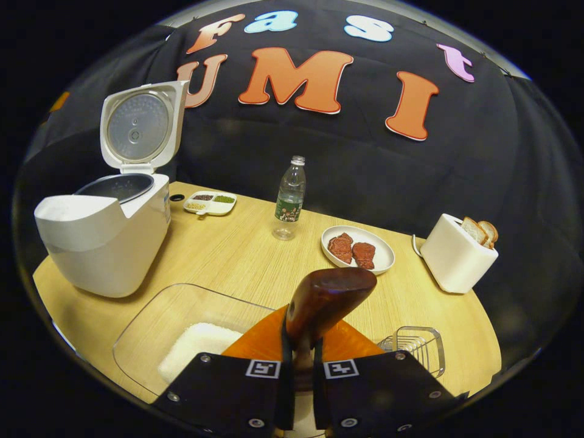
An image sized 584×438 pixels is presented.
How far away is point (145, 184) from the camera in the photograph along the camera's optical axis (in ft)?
1.03

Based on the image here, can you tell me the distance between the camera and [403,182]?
57.1 cm

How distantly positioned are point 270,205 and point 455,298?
0.66 metres

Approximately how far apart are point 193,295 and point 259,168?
560 mm

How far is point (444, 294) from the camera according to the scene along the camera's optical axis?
33.8 cm

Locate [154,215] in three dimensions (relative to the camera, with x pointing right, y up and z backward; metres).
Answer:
(-0.251, 0.009, -0.294)

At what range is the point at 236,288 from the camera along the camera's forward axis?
308 mm

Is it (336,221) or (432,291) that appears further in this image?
(336,221)

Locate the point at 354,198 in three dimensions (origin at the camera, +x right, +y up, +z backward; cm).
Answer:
(21.2, 8.0, -64.2)

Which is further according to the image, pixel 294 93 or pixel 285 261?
pixel 294 93

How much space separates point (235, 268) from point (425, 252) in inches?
20.21

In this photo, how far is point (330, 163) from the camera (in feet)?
1.98

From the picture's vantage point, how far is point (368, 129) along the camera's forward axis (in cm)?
52.1

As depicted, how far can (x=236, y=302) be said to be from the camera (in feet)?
0.64

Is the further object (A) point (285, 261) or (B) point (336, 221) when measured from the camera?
(B) point (336, 221)

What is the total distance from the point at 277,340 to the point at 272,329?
1.2 cm

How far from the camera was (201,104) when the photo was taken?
1.911 ft

